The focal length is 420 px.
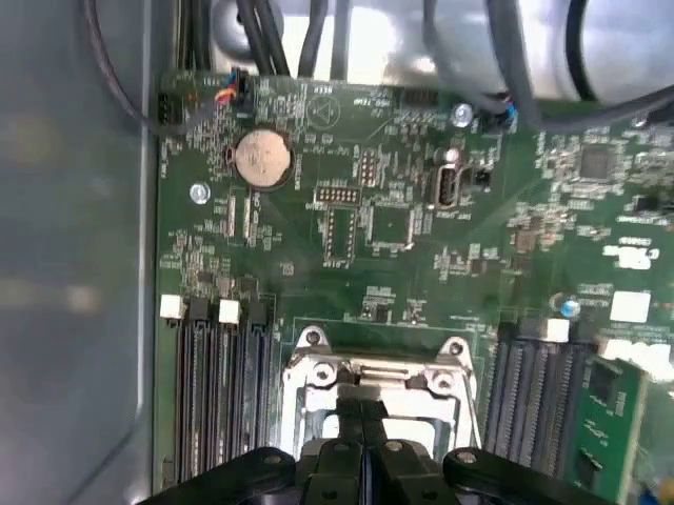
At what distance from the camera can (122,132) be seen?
0.135 m

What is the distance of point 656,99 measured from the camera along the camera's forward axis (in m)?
0.143

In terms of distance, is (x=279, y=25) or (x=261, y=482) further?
(x=279, y=25)

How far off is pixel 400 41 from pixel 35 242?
0.469ft

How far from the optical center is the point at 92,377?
0.423 ft

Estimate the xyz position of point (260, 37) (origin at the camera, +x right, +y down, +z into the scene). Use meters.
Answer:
(-0.029, -0.085, 0.159)

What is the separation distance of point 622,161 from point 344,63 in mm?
113

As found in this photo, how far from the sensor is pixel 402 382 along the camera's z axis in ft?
0.526

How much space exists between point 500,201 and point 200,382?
0.137 m

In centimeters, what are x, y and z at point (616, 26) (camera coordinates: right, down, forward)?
(10.9, -9.0, 16.1)

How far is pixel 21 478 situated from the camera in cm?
10.2

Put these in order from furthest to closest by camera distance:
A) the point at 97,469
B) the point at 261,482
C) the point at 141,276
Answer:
1. the point at 141,276
2. the point at 97,469
3. the point at 261,482

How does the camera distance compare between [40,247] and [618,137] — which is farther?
[618,137]

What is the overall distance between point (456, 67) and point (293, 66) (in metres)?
0.065

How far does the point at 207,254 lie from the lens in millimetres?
161

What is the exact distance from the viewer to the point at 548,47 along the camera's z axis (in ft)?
0.530

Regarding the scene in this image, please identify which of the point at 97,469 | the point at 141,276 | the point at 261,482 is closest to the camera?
the point at 261,482

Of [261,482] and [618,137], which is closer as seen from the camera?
[261,482]

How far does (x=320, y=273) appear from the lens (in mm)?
162

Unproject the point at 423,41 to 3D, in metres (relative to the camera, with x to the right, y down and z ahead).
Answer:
(0.034, -0.085, 0.163)

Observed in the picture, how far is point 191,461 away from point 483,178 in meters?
0.162

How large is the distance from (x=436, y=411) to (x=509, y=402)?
0.030 m

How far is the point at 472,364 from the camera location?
16.6 centimetres
